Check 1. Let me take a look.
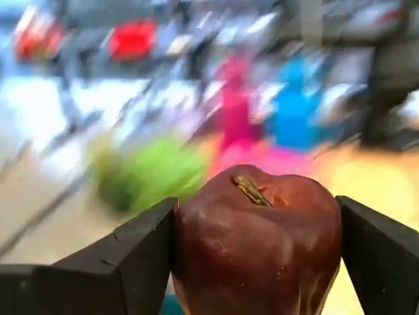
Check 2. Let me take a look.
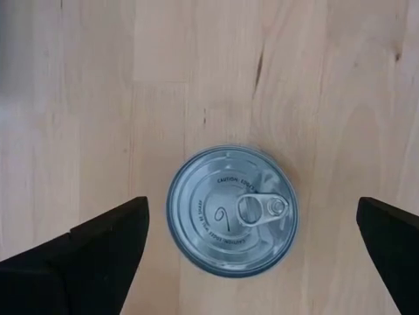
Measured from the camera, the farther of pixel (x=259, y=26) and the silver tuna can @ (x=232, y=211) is pixel (x=259, y=26).
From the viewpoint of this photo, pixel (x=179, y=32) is 21.8 centimetres away.
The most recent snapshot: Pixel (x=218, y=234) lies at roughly 17.4 centimetres from the camera.
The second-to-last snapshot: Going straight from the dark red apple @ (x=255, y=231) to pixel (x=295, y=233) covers 1.1 centimetres.
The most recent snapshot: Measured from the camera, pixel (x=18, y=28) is 24.9 centimetres away.
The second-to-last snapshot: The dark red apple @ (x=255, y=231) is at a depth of 7.9 centimetres.
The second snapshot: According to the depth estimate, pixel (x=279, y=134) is 20.2 centimetres from the camera.
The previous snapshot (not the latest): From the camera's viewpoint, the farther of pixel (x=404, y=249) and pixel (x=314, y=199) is pixel (x=314, y=199).
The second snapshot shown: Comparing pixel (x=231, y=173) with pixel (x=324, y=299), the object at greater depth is pixel (x=324, y=299).
